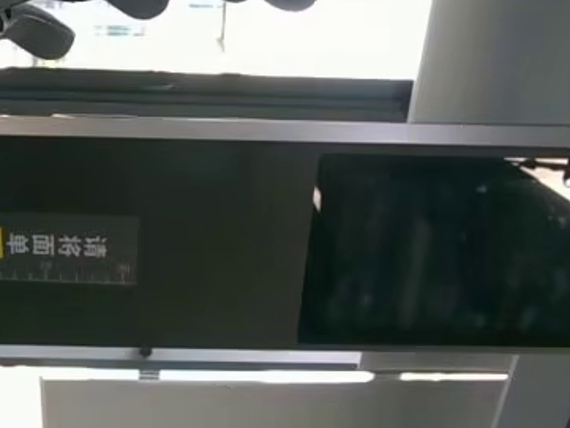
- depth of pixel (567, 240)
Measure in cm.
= 42.0
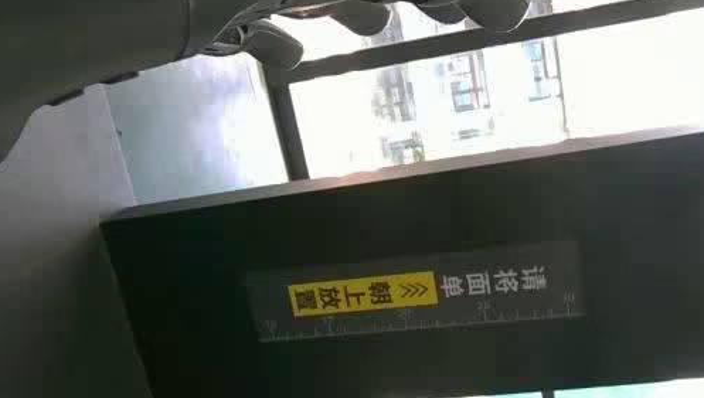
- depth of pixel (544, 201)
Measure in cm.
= 31.7
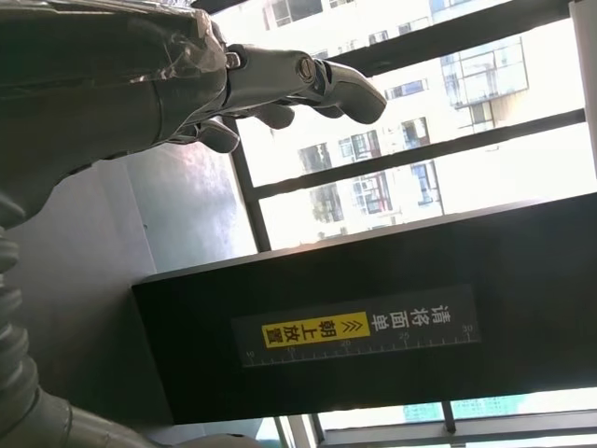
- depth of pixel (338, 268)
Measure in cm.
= 31.0
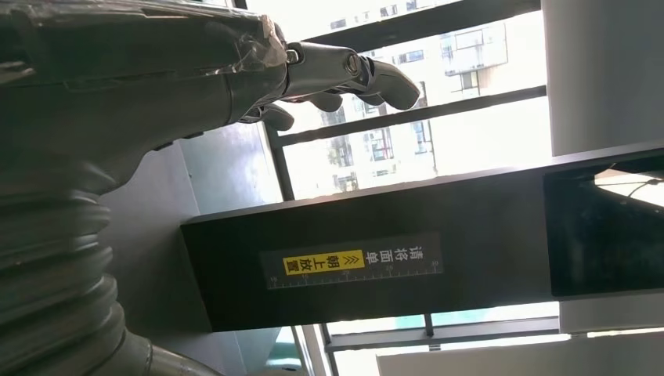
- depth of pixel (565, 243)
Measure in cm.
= 30.7
